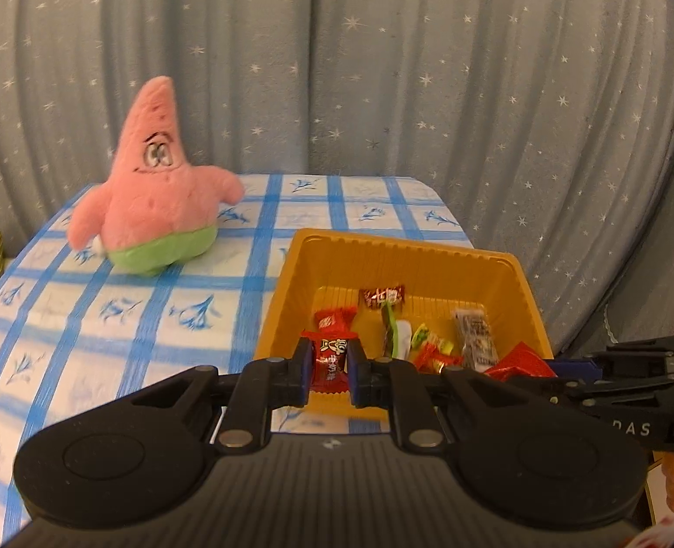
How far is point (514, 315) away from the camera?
326mm

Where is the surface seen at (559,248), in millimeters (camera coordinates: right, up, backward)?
(803, 86, -971)

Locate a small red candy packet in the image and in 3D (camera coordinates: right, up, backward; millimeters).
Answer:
[330, 361], at (-3, -39, -143)

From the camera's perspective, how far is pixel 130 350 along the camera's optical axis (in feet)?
0.997

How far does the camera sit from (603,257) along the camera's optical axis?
90.0cm

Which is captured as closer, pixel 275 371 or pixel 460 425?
pixel 460 425

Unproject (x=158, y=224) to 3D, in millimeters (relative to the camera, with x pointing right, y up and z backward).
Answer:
(-202, 55, -327)

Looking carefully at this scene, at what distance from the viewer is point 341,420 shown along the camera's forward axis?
0.278 meters

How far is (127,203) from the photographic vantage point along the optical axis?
0.308m

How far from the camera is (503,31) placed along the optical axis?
0.519 metres

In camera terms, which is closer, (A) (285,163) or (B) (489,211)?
(A) (285,163)

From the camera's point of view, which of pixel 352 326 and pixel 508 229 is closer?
pixel 352 326

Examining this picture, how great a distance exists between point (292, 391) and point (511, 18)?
2.780 ft

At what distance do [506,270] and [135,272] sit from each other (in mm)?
468

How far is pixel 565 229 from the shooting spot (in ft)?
3.029

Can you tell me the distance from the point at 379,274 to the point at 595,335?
45.85 inches

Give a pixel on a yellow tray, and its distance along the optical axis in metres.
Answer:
(427,247), 0.365 metres

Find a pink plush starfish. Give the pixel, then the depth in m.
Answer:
(157, 195), 0.321 m

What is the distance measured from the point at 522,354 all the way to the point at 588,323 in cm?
128.6

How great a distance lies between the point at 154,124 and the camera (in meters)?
0.320
